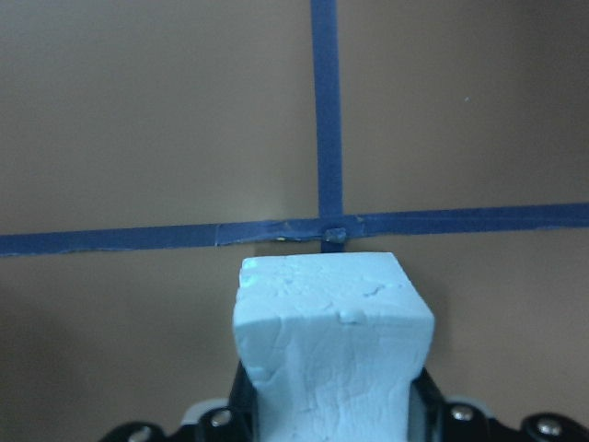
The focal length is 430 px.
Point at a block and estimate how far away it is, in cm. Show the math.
Position in the image: (334, 327)
Edges: (236, 347), (428, 347)
Span in the image = 428 − 236 = 192 px
True span ≈ 5.6 cm
Distance = focal length × true span / span in the image = 430 × 5.6 / 192 = 12.5 cm
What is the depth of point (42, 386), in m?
0.198
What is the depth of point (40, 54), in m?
0.178
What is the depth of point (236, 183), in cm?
17.9
